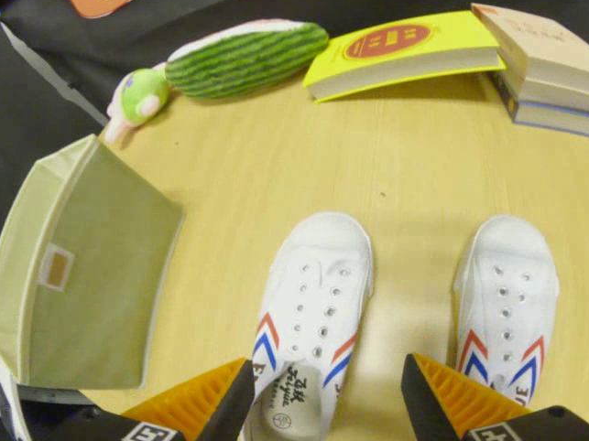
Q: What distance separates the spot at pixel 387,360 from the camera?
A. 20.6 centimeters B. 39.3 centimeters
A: A
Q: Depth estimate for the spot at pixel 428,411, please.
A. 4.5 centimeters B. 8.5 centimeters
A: B
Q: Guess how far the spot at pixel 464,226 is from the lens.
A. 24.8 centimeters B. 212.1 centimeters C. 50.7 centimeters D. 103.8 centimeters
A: A
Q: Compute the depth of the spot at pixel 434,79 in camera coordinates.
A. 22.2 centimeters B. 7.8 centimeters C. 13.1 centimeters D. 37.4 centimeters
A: D
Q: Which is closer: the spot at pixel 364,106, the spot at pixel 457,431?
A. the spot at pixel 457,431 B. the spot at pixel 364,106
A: A
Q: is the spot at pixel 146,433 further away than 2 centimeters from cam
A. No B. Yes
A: B
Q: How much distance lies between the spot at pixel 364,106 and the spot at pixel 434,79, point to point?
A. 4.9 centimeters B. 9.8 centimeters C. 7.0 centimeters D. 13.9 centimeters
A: D
